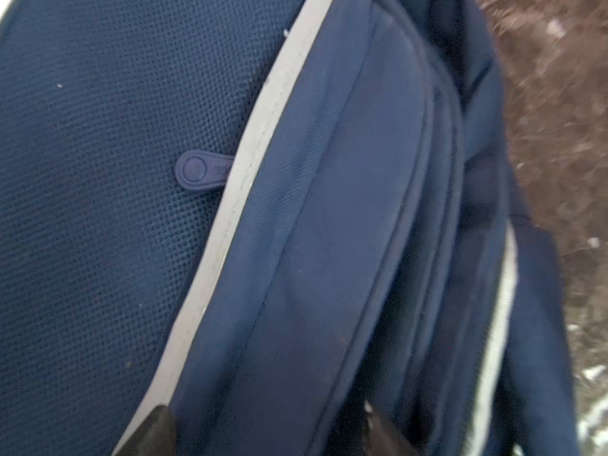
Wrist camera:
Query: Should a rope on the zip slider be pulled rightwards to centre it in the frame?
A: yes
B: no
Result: A
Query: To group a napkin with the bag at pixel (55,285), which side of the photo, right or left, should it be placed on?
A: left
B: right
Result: A
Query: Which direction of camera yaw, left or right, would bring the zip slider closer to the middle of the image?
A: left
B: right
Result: A
